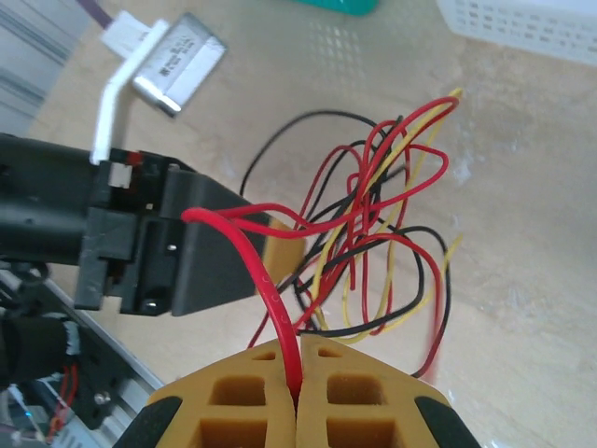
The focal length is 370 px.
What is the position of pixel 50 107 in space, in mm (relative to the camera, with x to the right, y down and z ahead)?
(-340, -158, 505)

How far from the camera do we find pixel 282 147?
0.37 m

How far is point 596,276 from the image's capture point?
0.845 feet

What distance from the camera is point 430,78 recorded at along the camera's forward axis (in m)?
0.33

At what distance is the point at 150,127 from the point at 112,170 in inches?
12.56

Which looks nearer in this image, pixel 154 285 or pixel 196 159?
pixel 154 285

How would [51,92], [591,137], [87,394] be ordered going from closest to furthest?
[591,137], [87,394], [51,92]

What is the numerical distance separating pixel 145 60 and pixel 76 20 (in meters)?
0.54

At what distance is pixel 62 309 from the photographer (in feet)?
1.34

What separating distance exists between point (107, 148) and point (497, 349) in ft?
0.93

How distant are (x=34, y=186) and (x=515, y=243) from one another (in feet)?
1.00

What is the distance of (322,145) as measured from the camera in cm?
35.1

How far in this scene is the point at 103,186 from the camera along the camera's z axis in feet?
0.47

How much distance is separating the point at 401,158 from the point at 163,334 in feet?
0.94

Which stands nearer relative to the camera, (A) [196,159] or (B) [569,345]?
(B) [569,345]

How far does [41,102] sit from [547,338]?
0.71 metres

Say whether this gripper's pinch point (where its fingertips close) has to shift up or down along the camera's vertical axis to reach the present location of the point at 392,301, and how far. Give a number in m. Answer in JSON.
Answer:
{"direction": "down", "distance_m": 0.032}

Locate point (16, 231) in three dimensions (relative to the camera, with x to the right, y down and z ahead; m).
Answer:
(-0.115, 0.004, 0.150)

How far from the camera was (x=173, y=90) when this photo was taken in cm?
16.2

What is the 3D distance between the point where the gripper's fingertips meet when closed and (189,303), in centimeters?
7.2

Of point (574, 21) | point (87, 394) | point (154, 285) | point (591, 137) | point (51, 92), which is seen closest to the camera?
point (154, 285)

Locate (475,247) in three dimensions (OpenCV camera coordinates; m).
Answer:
(0.141, 0.020, 0.288)

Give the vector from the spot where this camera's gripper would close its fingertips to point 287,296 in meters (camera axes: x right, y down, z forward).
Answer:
(-0.008, 0.034, 0.239)

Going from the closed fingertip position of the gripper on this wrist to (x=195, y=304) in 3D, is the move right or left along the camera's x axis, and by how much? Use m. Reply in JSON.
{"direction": "left", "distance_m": 0.042}

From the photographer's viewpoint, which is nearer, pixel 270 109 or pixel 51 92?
pixel 270 109

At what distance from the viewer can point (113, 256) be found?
0.14 m

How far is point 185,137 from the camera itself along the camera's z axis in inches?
16.17
